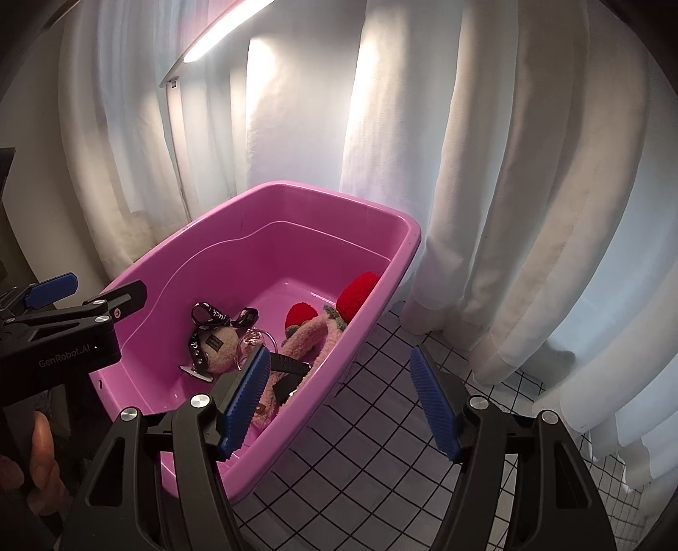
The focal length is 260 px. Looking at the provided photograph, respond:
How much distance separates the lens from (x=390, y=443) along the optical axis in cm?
29.0

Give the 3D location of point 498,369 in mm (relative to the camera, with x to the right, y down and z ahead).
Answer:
(223, 112, 311)

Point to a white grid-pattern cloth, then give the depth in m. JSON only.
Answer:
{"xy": [381, 444], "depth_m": 0.288}

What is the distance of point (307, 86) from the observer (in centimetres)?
30.1

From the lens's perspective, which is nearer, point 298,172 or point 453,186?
point 453,186

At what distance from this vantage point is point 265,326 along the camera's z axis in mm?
406

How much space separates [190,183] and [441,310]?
21.39 inches

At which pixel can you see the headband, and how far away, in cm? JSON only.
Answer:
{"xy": [309, 338], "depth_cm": 34.6}

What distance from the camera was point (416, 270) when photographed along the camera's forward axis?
36.4 centimetres

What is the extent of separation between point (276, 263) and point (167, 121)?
0.38 metres

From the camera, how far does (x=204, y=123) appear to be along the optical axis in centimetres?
42.1

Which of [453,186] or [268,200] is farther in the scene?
[268,200]

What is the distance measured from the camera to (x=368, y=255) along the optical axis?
363 millimetres

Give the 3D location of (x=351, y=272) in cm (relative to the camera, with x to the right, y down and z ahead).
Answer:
(1.7, -2.7, 39.4)

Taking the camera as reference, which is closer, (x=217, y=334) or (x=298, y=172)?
(x=217, y=334)

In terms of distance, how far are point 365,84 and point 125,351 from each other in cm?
41.9

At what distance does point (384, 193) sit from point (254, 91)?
246 millimetres

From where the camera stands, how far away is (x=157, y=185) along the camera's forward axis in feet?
1.40

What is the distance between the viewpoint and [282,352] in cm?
34.5
